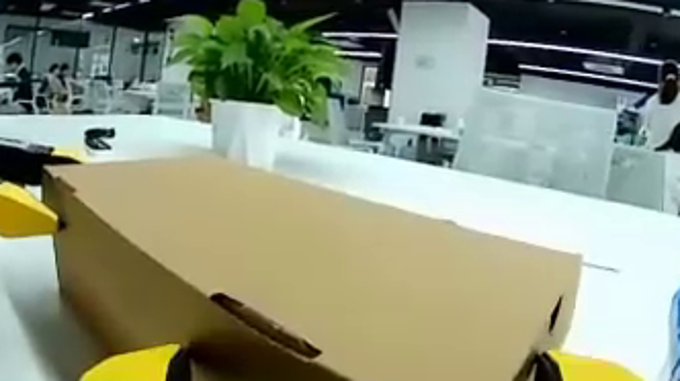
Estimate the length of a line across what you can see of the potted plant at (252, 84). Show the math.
Real size ≈ 28.7 cm
Endpoints: (205, 100), (337, 56)
Size in pixels = √((337 − 205)² + (100 − 56)²) = 139 px
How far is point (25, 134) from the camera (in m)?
0.865
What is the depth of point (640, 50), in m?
4.829
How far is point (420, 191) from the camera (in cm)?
82.5
